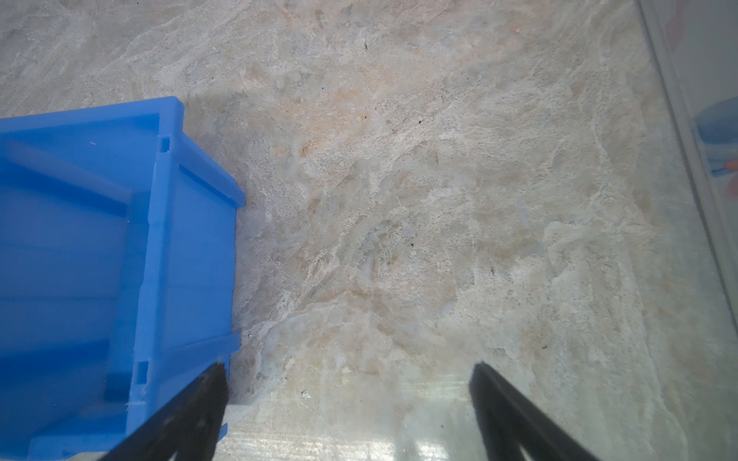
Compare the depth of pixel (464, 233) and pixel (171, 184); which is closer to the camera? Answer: Pixel (171, 184).
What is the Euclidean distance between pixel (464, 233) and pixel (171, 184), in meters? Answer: 0.251 m.
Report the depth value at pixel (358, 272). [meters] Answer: 0.259 m.
